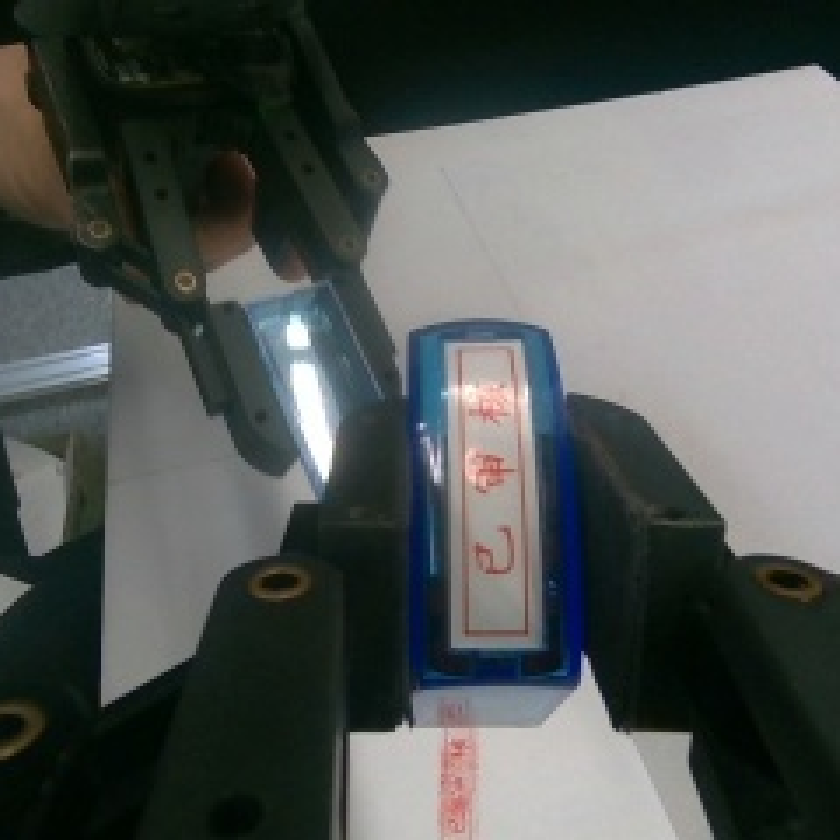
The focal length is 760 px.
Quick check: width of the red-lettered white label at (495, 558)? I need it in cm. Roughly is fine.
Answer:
1
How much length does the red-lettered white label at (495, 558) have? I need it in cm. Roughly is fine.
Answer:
4
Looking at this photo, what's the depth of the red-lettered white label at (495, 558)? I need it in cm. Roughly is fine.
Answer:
9
